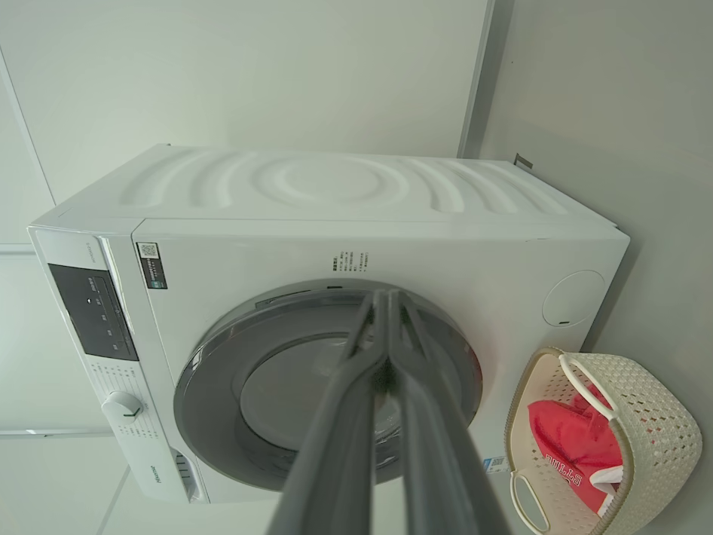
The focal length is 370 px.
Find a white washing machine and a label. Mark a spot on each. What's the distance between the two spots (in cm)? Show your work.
White washing machine: pixel (218, 252), depth ≈ 37.3 cm
Label: pixel (151, 266), depth ≈ 37.1 cm
Offset in the image plane ≈ 6.8 cm
Depth offset = 37.3 - 37.1 = 0.2 cm
Total distance = √(offset in the image plane² + depth offset²) = √(6.8² + 0.2²) = 6.8 cm
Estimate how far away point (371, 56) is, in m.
0.846
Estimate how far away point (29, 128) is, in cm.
79.7
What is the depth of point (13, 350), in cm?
103.2
